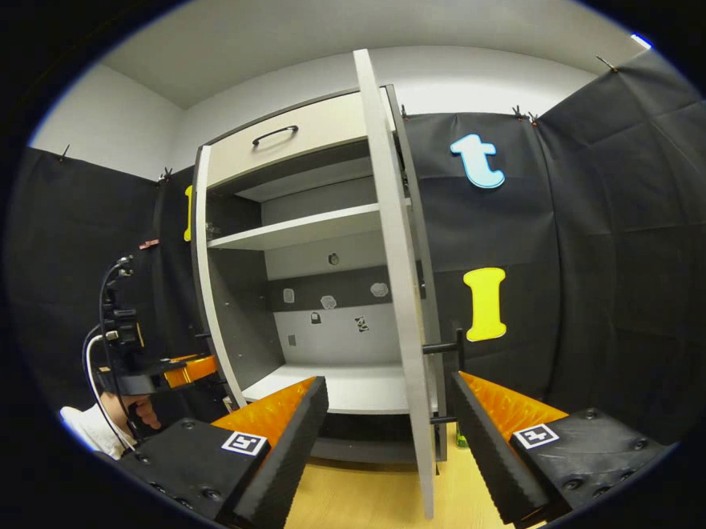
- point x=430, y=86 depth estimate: 35.1 inches
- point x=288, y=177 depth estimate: 23.1 inches
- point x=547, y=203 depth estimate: 29.5 inches
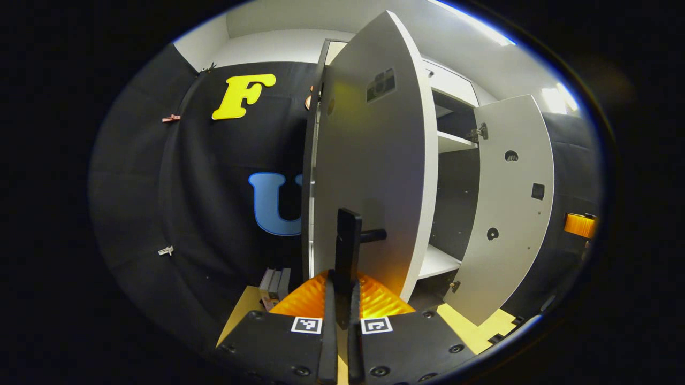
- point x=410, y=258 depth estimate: 4.1 inches
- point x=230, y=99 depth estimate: 21.8 inches
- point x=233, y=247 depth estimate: 25.4 inches
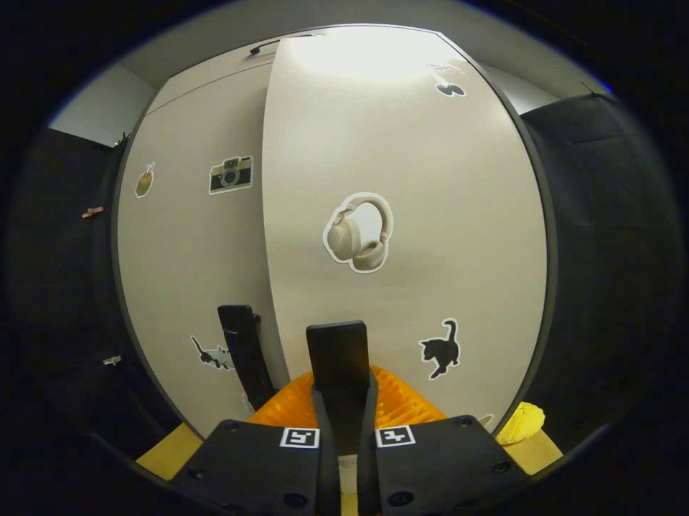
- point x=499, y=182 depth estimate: 5.3 inches
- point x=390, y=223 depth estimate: 5.4 inches
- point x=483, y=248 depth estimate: 5.5 inches
